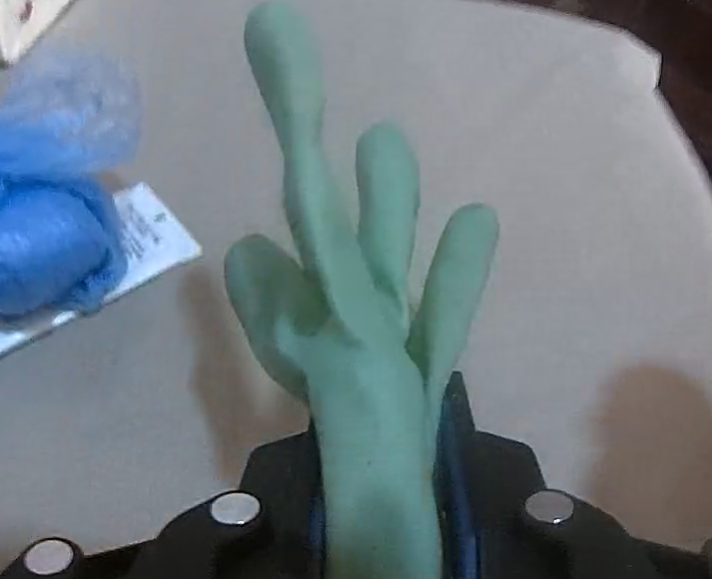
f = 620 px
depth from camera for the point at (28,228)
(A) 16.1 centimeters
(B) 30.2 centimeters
A
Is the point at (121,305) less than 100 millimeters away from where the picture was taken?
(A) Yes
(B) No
B
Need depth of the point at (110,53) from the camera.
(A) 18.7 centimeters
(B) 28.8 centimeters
B
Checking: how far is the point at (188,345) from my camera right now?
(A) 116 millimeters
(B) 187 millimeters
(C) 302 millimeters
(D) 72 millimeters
B
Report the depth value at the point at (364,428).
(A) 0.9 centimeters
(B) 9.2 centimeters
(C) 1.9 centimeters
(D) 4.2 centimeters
B
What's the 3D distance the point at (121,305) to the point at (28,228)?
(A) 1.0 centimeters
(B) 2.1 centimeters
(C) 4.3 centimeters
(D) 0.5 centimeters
C
